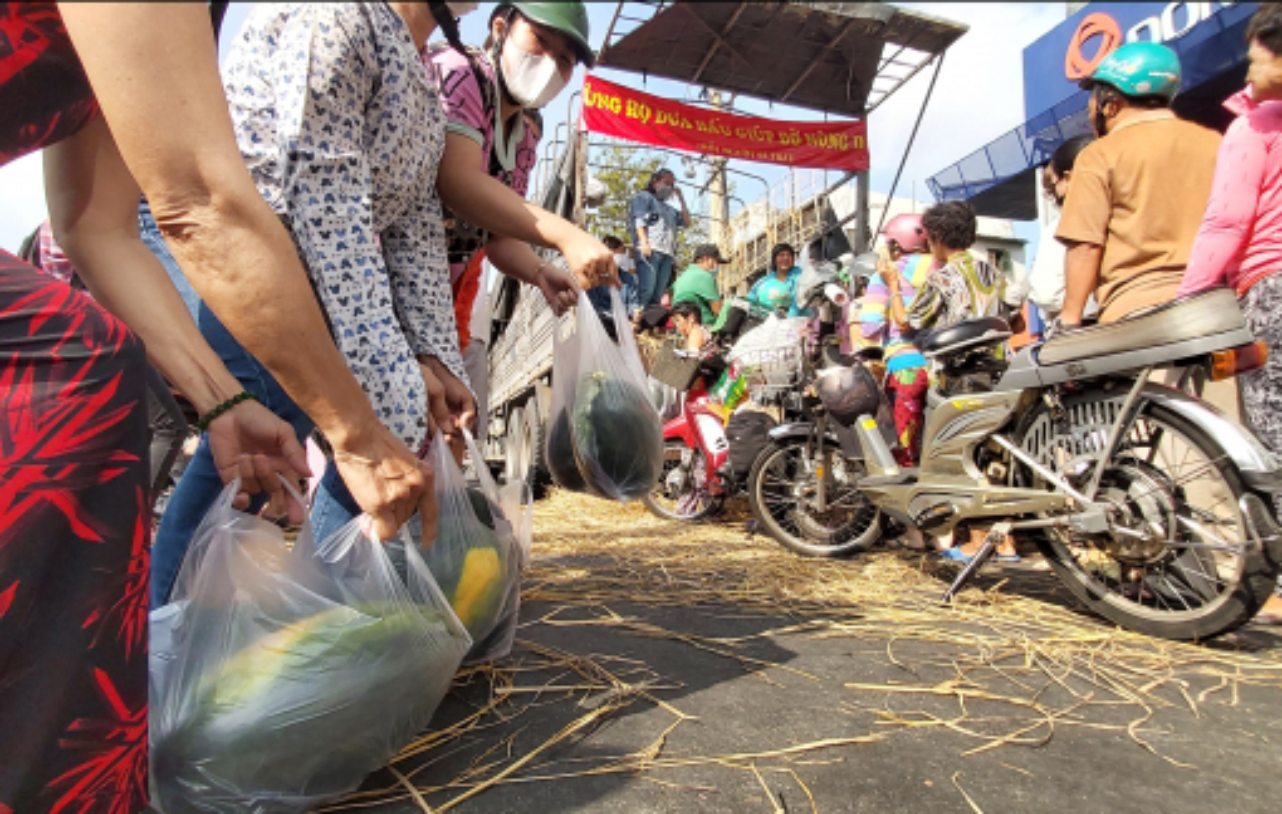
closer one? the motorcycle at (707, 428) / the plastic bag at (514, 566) The plastic bag
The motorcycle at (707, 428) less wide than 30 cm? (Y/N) N
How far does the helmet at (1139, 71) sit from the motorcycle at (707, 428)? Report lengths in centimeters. Roughly 200.6 cm
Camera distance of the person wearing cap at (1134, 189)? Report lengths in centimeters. Roughly 212.9 cm
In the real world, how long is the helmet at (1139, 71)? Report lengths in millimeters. Roughly 239 mm
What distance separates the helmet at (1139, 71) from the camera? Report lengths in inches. Roughly 85.3 in
